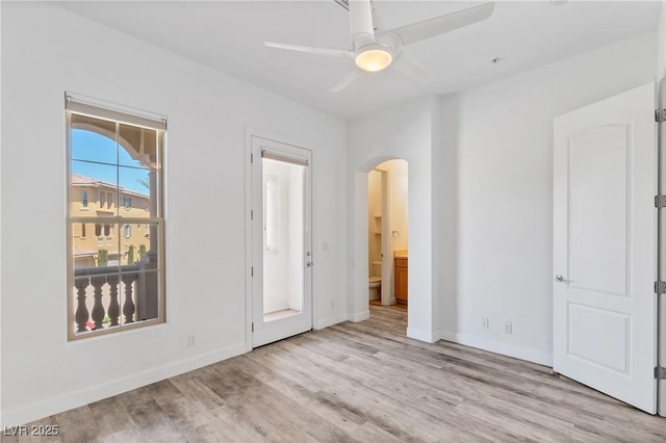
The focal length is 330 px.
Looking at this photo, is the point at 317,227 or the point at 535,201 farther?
the point at 317,227

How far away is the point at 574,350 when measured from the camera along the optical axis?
2959mm

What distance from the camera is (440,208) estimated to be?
4191mm

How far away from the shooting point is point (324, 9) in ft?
8.13

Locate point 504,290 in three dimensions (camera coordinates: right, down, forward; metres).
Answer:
(1.89, 0.76, 3.65)

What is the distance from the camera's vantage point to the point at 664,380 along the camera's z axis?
2.41 meters

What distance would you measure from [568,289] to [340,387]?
88.2 inches

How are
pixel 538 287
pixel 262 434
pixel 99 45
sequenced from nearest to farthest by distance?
1. pixel 262 434
2. pixel 99 45
3. pixel 538 287

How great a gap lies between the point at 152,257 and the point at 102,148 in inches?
40.8

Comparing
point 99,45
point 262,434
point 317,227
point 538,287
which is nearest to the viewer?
point 262,434

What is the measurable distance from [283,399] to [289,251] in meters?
2.02

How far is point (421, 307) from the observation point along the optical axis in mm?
4148

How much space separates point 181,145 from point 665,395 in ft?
14.6

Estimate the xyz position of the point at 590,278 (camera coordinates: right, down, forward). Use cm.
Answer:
(222, 49, 284)

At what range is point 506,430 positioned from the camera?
2277 millimetres

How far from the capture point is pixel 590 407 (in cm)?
255

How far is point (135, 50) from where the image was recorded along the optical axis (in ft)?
9.52

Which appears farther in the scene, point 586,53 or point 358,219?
point 358,219

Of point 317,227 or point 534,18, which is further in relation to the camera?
point 317,227

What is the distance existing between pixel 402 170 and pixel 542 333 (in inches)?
145

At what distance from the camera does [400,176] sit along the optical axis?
632 cm

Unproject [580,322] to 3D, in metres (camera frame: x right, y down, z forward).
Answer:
(2.18, 0.90, 2.92)

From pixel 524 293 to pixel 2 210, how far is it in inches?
179
